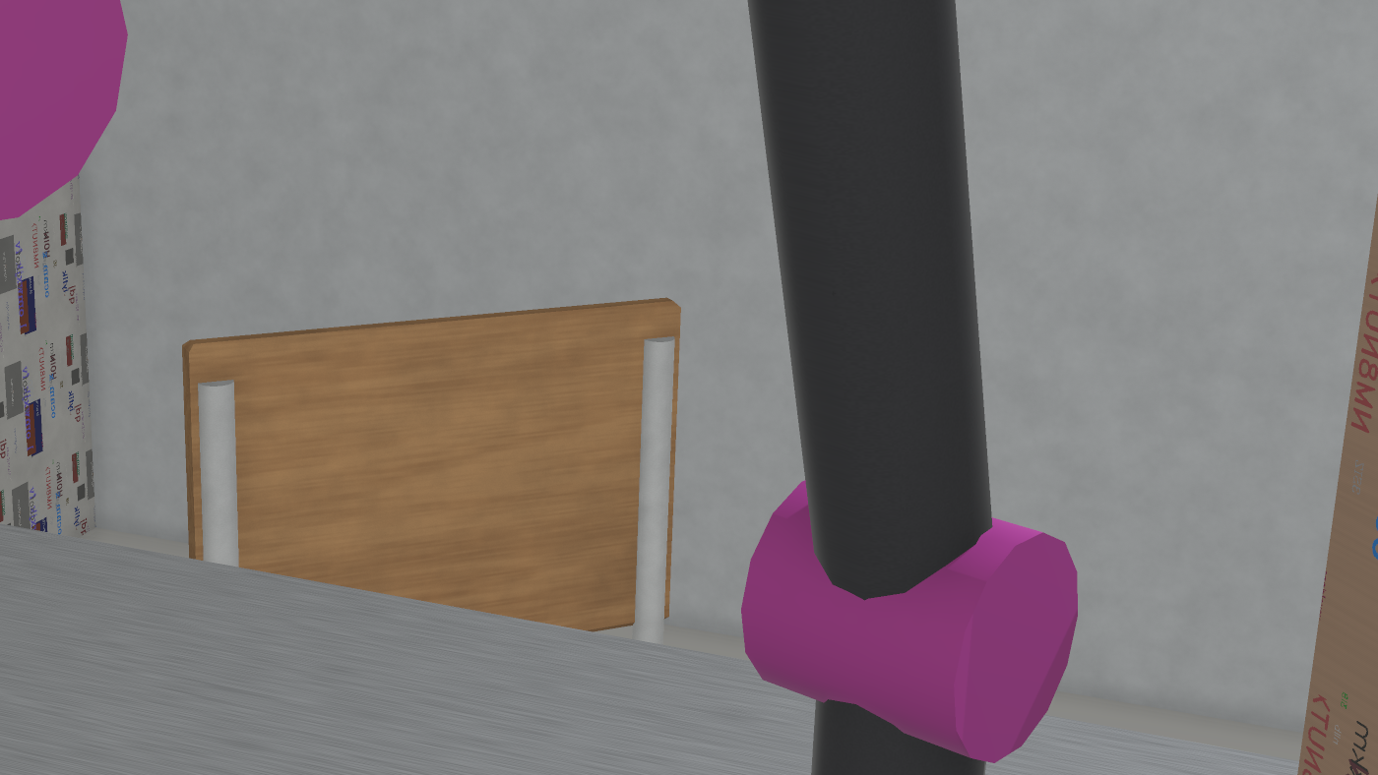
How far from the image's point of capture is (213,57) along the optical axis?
321.8cm

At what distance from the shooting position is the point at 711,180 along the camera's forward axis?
3.015 m

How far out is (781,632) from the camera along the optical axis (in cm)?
54.1

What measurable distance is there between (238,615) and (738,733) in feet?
0.763

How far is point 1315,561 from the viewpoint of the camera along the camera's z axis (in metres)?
2.886

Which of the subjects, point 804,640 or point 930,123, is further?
point 804,640

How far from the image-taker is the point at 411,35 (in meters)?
3.103

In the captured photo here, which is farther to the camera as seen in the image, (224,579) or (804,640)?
(224,579)

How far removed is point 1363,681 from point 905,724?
0.165m

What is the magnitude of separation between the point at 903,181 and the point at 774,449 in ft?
8.648

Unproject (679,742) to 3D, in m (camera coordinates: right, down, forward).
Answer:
(-0.004, 0.135, 0.796)

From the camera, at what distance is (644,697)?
2.730 ft

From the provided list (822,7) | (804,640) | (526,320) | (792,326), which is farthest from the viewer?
(526,320)

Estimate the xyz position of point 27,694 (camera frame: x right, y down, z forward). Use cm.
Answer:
(-25.8, 12.0, 81.3)

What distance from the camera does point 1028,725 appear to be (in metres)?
0.545

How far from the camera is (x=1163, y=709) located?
301.2cm

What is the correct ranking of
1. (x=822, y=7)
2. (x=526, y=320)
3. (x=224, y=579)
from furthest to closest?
(x=526, y=320) → (x=224, y=579) → (x=822, y=7)

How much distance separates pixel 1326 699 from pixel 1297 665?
7.927ft

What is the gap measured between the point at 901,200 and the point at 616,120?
259.5 cm

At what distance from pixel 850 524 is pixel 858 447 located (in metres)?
0.024

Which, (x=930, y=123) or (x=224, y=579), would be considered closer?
(x=930, y=123)

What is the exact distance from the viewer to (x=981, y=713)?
523mm

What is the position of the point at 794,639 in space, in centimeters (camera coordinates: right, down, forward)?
(2.7, 6.5, 53.8)
